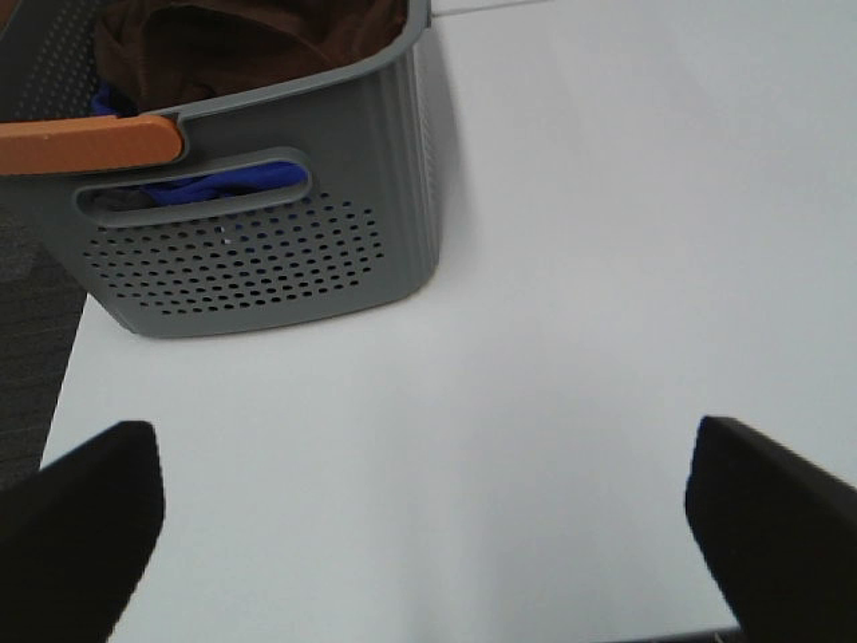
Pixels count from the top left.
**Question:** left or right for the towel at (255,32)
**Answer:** left

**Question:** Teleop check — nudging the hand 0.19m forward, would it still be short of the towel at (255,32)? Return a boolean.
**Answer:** true

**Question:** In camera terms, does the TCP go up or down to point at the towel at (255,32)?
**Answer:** up

